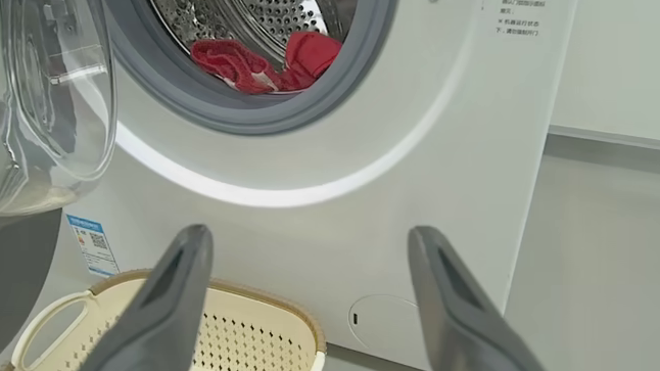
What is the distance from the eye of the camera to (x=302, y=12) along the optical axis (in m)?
0.79

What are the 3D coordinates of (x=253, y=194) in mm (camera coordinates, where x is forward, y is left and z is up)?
(516, 81, -9)

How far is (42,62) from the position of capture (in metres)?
0.28

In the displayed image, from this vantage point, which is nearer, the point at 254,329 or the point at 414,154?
the point at 414,154

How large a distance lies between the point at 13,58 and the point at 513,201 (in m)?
0.37

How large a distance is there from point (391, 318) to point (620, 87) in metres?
0.66

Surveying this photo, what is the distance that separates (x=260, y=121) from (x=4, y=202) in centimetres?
26.1

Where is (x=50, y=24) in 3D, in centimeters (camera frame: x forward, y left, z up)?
(29.5, 16.9, 9.8)

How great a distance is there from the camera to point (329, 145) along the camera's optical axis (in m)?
0.47

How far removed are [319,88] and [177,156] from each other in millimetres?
189

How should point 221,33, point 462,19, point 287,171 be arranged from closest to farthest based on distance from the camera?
point 462,19 → point 287,171 → point 221,33

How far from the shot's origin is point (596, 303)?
0.69 meters

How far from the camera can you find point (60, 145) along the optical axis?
27.5 centimetres

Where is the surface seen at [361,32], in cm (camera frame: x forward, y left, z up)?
(40.9, -2.3, 12.1)

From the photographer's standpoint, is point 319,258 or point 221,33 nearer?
point 319,258

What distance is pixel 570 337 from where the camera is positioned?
63.9cm

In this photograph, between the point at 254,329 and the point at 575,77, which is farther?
the point at 575,77

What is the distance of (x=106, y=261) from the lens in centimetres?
65.0

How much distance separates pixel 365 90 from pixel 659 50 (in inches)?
26.77

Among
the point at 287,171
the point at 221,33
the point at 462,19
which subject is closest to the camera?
the point at 462,19

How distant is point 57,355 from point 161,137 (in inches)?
9.83

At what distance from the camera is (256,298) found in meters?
0.51

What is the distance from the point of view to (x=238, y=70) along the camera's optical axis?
0.55 metres
